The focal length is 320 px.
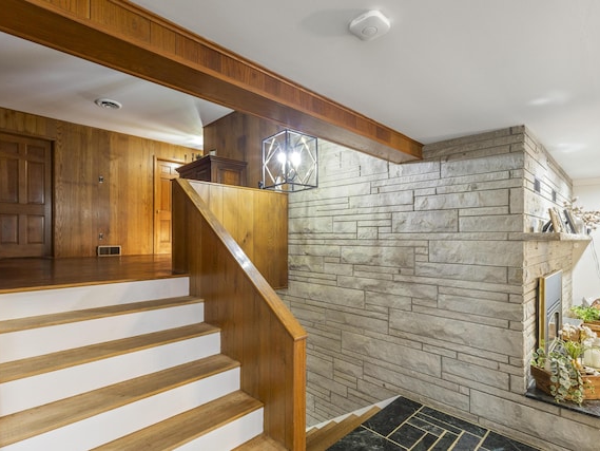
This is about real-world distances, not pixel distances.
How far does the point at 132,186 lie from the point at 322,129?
477cm

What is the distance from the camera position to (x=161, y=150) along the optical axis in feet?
19.9

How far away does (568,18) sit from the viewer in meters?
1.31

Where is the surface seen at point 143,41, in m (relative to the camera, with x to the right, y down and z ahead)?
(-0.62, -0.73, 1.24)

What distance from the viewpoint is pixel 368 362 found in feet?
10.7

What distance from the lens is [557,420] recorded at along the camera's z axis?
2.30 m

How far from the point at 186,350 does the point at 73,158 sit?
461cm

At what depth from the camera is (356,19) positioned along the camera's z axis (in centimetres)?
130

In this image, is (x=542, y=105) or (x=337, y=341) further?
(x=337, y=341)

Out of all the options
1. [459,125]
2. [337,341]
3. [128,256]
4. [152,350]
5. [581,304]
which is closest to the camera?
[152,350]

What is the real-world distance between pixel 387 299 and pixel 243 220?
1737mm

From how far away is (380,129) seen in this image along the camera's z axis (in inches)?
98.0

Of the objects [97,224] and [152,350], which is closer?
[152,350]

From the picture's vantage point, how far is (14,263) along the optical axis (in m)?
3.79

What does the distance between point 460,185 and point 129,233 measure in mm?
5340

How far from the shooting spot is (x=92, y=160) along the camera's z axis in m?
5.27

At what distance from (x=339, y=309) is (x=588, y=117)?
2.65 metres

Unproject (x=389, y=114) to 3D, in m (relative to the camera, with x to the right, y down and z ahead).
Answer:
(0.64, -0.80, 2.31)

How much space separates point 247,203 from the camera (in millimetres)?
3575

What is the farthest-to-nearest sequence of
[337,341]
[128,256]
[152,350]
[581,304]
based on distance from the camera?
[128,256]
[581,304]
[337,341]
[152,350]

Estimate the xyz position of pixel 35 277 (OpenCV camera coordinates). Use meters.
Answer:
(-2.13, 0.41, 2.50)

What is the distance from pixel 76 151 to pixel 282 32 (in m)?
5.20
